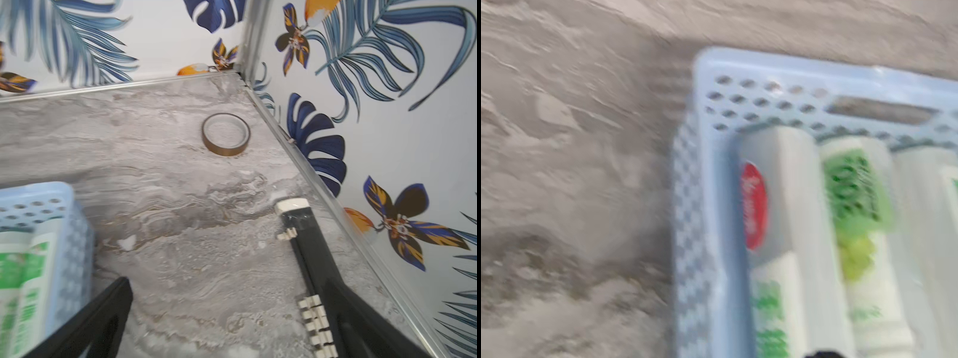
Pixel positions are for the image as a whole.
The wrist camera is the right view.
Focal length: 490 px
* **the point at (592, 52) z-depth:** 0.355 meters
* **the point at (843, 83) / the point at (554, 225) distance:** 0.190 meters
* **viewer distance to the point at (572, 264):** 0.289 meters
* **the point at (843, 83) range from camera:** 0.314 meters
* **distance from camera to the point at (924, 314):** 0.305 meters
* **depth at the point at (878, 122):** 0.339 meters
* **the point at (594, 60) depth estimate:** 0.353 meters
